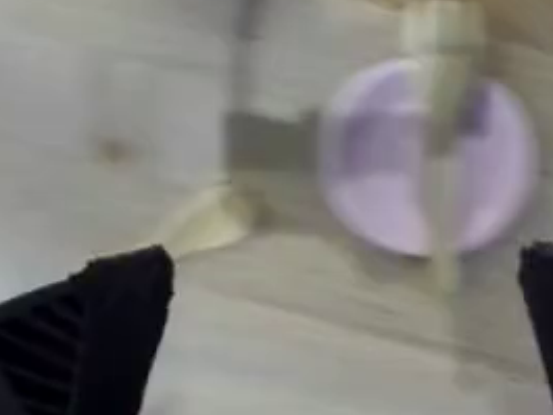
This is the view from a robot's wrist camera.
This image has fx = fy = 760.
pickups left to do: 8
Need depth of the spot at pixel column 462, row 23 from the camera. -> 0.28 metres
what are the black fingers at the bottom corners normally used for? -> gripping and picking things up
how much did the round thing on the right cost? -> can't tell from the photo
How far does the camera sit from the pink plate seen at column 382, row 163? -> 0.30 metres
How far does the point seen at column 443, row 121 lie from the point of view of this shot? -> 0.29 metres
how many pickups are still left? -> there are 8 pickups left to do.
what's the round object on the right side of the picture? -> a pinkish-purple plate
